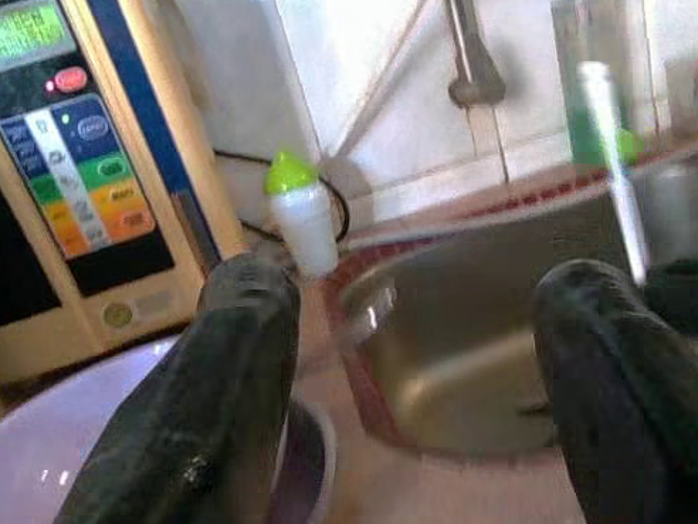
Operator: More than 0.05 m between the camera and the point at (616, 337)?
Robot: yes
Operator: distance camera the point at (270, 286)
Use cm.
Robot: approx. 9.0 cm
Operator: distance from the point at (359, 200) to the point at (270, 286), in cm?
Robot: approx. 53.5 cm
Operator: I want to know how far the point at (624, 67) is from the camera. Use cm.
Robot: approx. 63.3 cm
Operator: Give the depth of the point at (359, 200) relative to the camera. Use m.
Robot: approx. 0.620 m
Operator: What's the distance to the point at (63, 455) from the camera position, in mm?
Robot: approx. 270 mm
